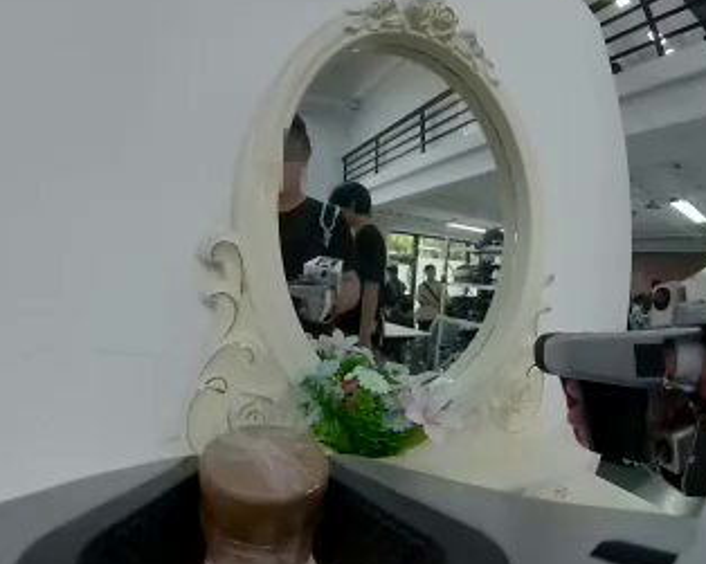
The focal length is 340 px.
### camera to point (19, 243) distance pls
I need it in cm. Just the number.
30

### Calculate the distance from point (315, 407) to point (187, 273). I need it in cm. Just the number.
24

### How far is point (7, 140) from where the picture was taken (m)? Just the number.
0.28

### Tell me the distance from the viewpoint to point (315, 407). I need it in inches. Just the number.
15

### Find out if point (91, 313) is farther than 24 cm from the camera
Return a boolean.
True

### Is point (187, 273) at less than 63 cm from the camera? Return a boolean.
True

